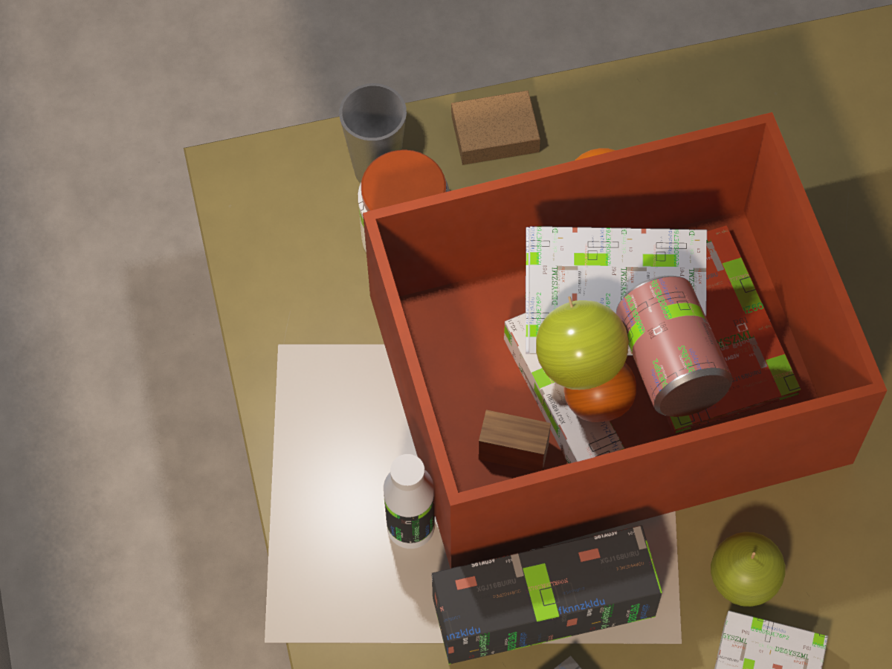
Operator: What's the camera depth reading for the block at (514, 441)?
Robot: Roughly 6.2 feet
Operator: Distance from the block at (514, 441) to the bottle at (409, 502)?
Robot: Roughly 0.5 feet
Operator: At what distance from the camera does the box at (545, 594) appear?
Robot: Roughly 5.9 feet
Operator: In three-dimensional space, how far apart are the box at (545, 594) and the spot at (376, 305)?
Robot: Roughly 1.1 feet
